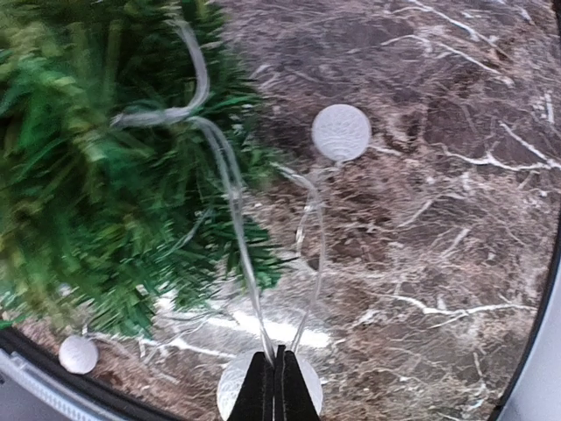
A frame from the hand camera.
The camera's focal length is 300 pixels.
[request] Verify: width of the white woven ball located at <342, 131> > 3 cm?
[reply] yes
